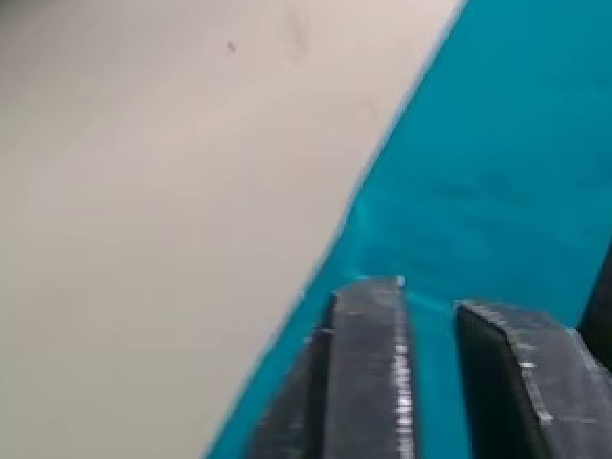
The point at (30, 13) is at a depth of 346 mm.
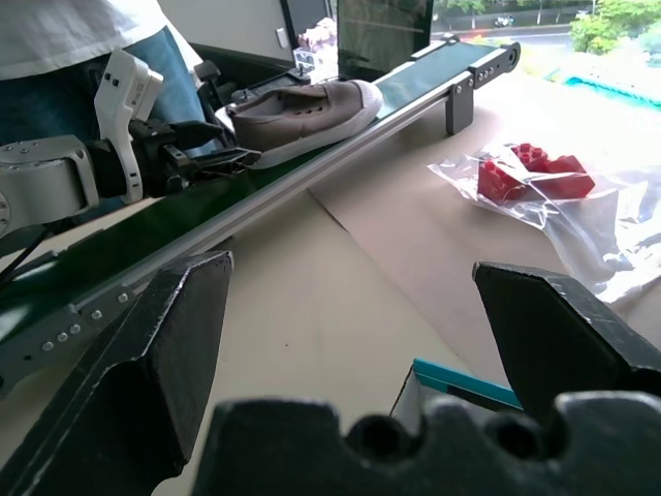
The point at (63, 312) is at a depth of 308 mm.
